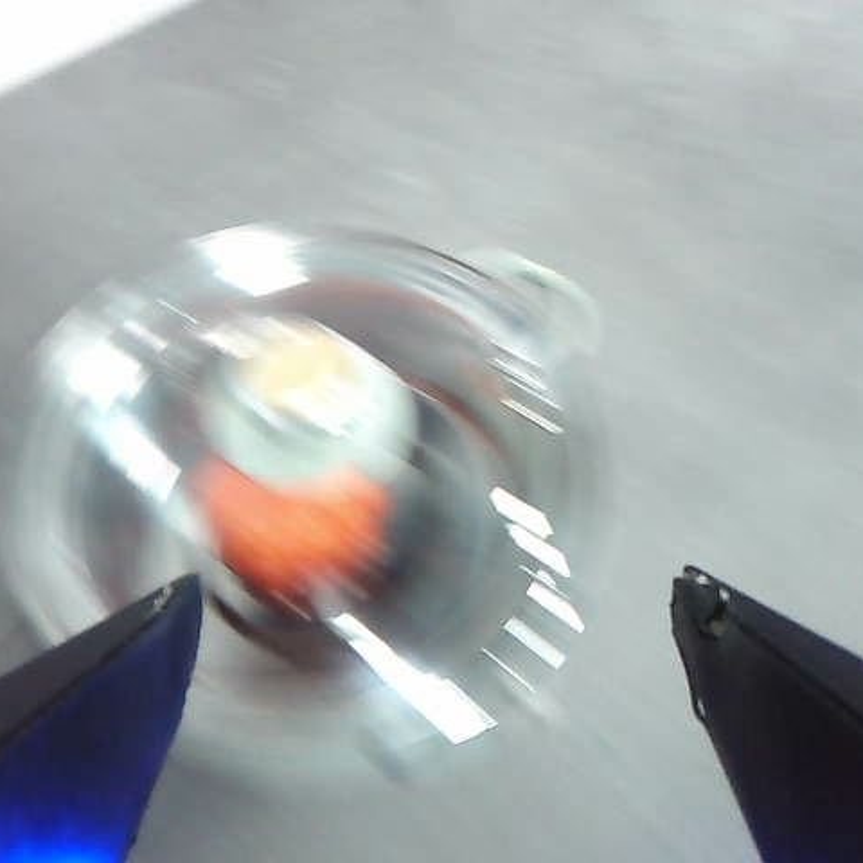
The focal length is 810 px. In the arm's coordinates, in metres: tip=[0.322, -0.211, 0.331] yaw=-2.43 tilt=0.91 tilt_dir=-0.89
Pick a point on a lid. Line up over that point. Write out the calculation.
Lid: pixel (123, 378)
Where the gripper would land: (415, 826)
Error right in the image ≈ -0.137 m
Error up in the image ≈ 0.172 m
Image right, in the arm's axes = (cos(yaw), sin(yaw)) = (cos(-2.43), sin(-2.43)) = (-0.757, -0.653)
Image up, in the arm's axes = (-sin(yaw), cos(yaw)) = (0.653, -0.757)
Move = error right × image right + error up × image up = -0.137 × (-0.757, -0.653) + 0.172 × (0.653, -0.757) = (0.216, -0.041) m
New position = tip + move = (0.322, -0.211) + (0.216, -0.041) = (0.538, -0.252) m
Distance to move = √(0.216² + (-0.041)²) = 0.220 m
Already lined up (within 0.02 m)? 0.220 ≥ 0.02, so no
